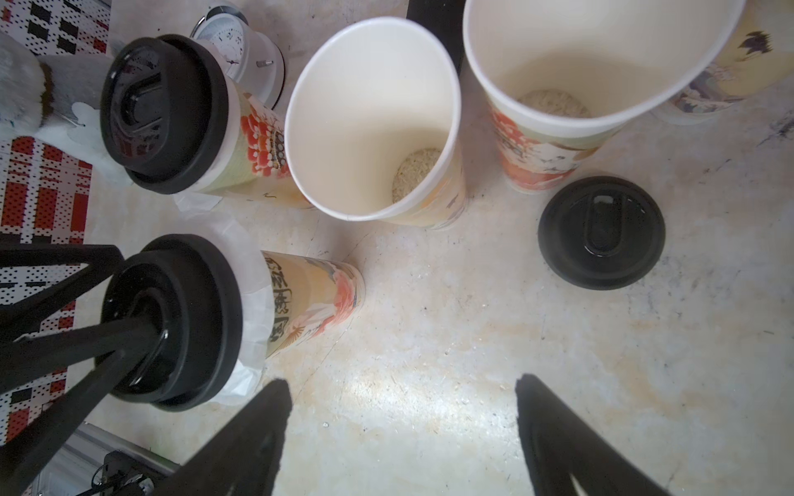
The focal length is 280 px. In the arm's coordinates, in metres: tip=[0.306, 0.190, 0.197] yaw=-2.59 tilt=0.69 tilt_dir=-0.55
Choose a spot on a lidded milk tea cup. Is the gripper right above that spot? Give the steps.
Lidded milk tea cup: at (309, 296)
Where the gripper would land: (467, 327)
Offset right in the image ≈ -0.103 m
Offset up in the image ≈ 0.028 m
Image right, in the arm's axes = (cos(yaw), sin(yaw)) = (cos(-2.59), sin(-2.59)) = (-0.852, -0.524)
Image up, in the arm's axes = (-sin(yaw), cos(yaw)) = (0.524, -0.852)
Move = offset right × image right + offset up × image up = -0.103 × (-0.852, -0.524) + 0.028 × (0.524, -0.852) = (0.102, 0.030) m
Target = tip + move = (0.306, 0.190) + (0.102, 0.030) = (0.408, 0.220) m
Length of the move = √(0.102² + 0.030²) = 0.106 m
Lined up (within 0.02 m)? 0.106 ≥ 0.02, so no
